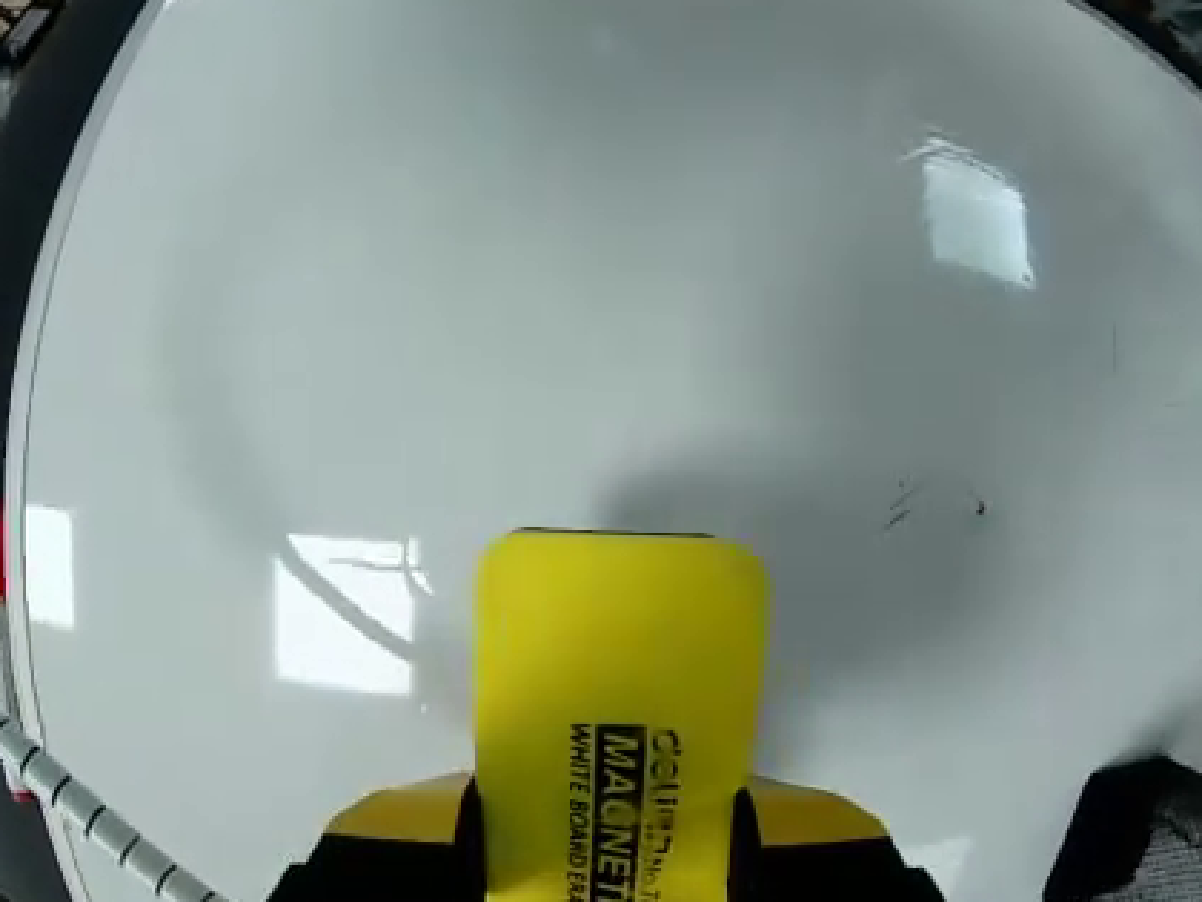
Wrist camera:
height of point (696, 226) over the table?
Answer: 0 cm
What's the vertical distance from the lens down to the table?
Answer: 17 cm
